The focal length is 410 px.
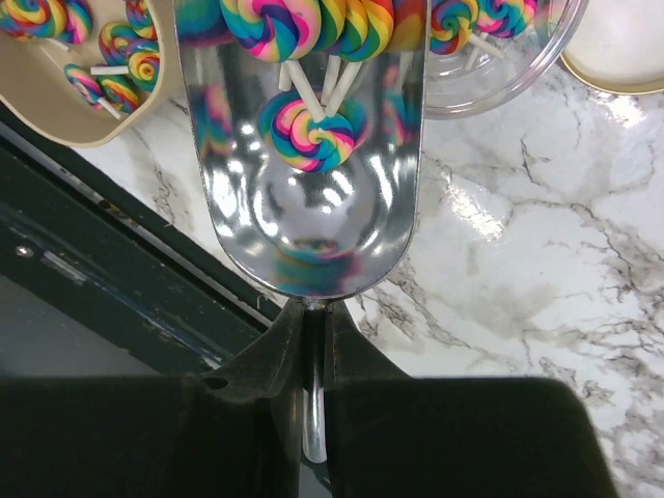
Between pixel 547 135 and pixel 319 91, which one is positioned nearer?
pixel 319 91

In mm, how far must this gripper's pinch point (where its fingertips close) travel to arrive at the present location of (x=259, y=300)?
169

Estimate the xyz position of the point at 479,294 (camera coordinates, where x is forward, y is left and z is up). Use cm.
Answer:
(26.9, -9.6, -2.8)

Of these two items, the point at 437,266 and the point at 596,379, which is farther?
the point at 596,379

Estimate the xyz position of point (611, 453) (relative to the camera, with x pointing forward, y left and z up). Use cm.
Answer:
(34.0, -23.4, -17.1)

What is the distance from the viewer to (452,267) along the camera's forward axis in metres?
0.261

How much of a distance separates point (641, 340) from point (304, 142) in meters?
0.279

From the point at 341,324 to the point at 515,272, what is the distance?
18.2 cm

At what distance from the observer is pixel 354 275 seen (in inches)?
4.87

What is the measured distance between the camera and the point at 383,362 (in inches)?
3.38

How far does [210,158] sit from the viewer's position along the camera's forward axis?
0.366 ft

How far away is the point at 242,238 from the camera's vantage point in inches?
4.70

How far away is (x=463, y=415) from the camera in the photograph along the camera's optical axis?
0.107ft

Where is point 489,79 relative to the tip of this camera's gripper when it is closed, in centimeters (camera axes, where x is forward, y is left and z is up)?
(4.6, -8.0, 10.2)

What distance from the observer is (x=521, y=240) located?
0.791 ft

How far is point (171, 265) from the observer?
31.1 centimetres

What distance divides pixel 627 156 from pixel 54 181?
0.355 meters

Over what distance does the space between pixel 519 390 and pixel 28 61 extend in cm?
27.7

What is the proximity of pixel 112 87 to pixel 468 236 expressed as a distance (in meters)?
0.215

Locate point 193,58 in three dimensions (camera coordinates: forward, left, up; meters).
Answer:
(0.101, 0.035, 0.048)

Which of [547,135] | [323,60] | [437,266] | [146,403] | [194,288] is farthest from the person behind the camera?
[194,288]

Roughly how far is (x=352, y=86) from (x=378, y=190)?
2.9 cm

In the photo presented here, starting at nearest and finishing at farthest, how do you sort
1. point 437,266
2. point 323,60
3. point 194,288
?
point 323,60 < point 437,266 < point 194,288

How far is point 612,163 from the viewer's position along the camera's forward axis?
0.207 meters

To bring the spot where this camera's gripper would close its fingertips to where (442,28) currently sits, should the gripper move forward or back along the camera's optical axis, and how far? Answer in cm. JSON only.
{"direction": "forward", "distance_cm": 2.4}

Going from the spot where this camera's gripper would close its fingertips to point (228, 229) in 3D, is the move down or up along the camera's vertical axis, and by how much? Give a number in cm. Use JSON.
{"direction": "up", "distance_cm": 2.6}
